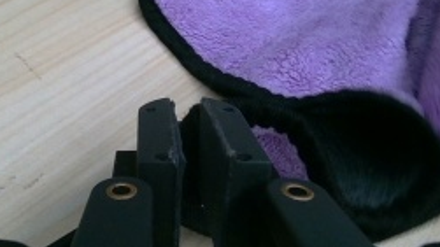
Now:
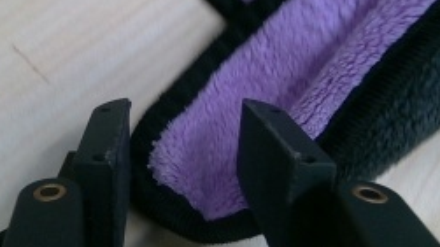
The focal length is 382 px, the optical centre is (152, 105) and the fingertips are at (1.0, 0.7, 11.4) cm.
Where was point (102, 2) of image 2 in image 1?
[83, 29]
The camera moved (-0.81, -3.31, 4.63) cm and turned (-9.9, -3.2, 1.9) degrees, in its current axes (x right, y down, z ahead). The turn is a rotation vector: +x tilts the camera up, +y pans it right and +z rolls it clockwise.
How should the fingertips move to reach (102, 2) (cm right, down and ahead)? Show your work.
Match in image 1: (83, 29)
Lens distortion: small
With the camera's turn undone = (83, 29) rotated by (9.9, 3.2, -1.9) degrees = (98, -40)
Parallax in y = -40 - 2 = -42 px
Pixels from centre = -40 - 105 = -145 px
Depth = (focal length * move down - pixels from centre * move ahead) / parallax = (382 * (-3.31) - (-145) * 4.63) / (-42) = (-1264.42 - (-671.35)) / (-42) = -593.07 / (-42) = 14.1 cm
Right of the camera = (x - centre x) * depth / focal length = (102 - 152) * 14.1 / 382 = -1.8 cm
Down from the camera = (y - centre y) * depth / focal length = (2 - 105) * 14.1 / 382 = -3.8 cm
From the fingertips = (right, down, depth) - fingertips = (-1.8, -3.8, 14.1) - (1.0, 0.7, 11.4) = (-2.8, -4.5, 2.7) cm
If I closed now, would that point be between the fingertips? no
